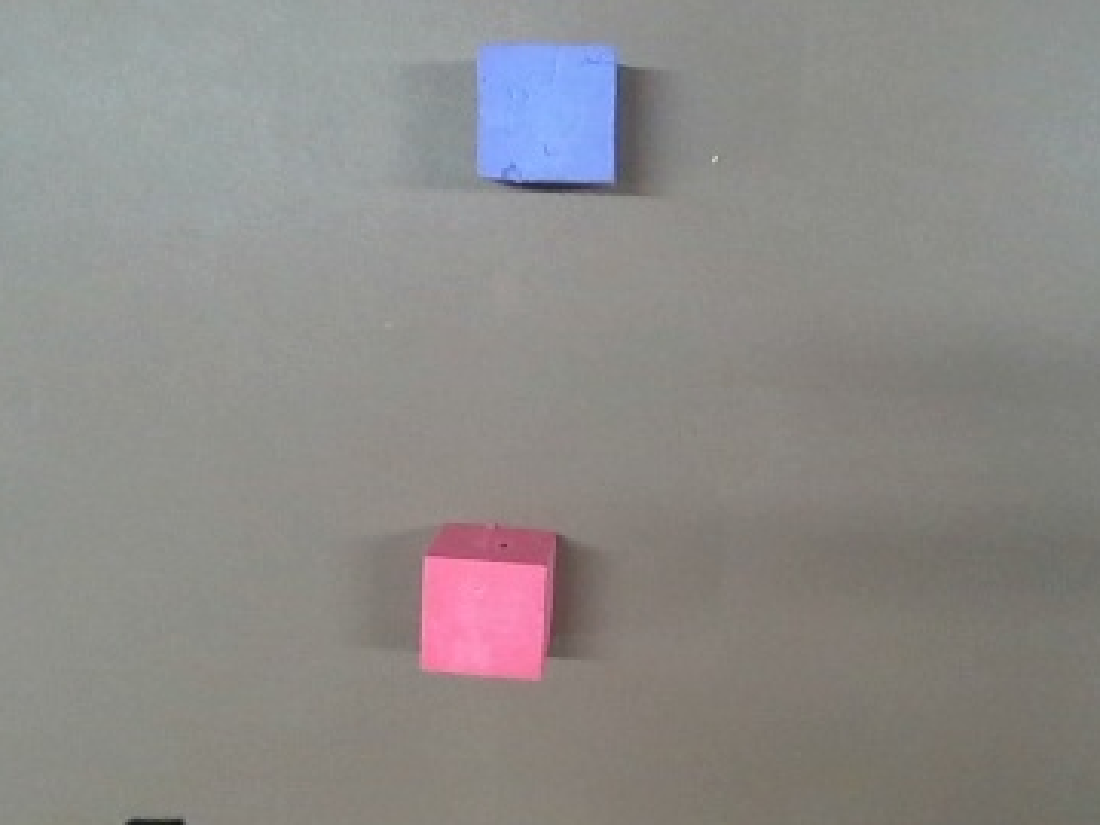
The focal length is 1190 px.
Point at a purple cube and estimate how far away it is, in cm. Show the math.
Location: (551, 117)
Edges: (475, 116), (621, 116)
Apparent span = 621 - 475 = 146 px
Physical span ~ 6.5 cm
Distance = focal length * physical span / apparent span = 1190 * 6.5 / 146 = 53.0 cm
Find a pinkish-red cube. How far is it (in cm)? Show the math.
Location: (487, 603)
Edges: (481, 676), (491, 526)
Apparent span = sqrt((491 - 481)**2 + (676 - 526)**2) = 150 px
Physical span ~ 7.5 cm
Distance = focal length * physical span / apparent span = 1190 * 7.5 / 150 = 59.5 cm
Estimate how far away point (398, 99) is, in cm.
58.4
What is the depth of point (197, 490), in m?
0.626
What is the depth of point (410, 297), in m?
0.603
